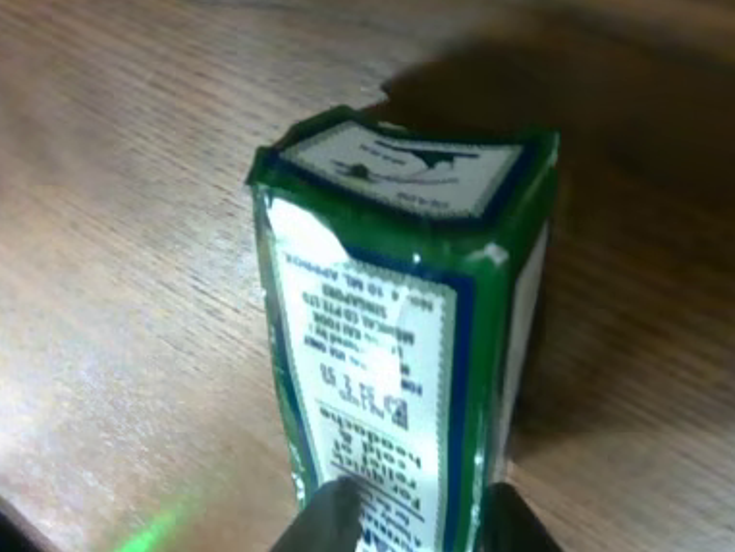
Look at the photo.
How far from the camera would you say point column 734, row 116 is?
6.2 cm
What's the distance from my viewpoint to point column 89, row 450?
22.1 cm
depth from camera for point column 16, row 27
13.5 cm
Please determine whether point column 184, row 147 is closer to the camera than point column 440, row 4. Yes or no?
No
